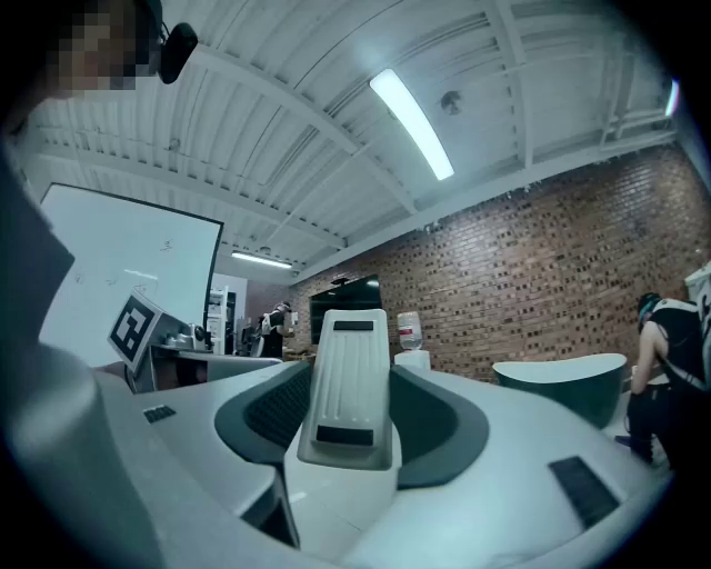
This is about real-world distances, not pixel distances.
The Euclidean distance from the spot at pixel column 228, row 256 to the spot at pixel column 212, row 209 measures 1.07 metres.
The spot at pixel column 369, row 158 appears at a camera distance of 1.24 metres.
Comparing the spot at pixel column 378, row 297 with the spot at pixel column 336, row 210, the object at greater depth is the spot at pixel column 336, row 210.
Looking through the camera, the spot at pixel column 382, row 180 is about 1.45 metres away.
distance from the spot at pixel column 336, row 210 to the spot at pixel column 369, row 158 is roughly 0.91 metres
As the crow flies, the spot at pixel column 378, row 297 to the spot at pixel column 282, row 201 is 1.59 metres.
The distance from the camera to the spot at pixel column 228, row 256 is 2.50 metres.
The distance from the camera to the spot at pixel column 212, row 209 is 1.63 metres.
